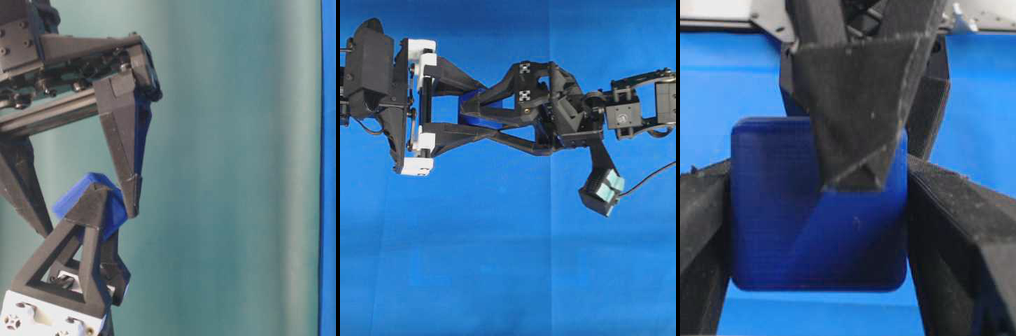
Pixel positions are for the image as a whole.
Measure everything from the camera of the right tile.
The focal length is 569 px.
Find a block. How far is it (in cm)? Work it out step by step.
Position in the image: (807, 221)
Opposite edges: (731, 204), (905, 204)
Span in pixels = 905 - 731 = 174 px
Real span ≈ 4.1 cm
Distance from the camera = focal length * real span / span in pixels = 569 * 4.1 / 174 = 13.4 cm
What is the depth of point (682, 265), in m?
0.114
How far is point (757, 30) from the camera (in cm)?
62.0
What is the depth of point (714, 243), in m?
0.139
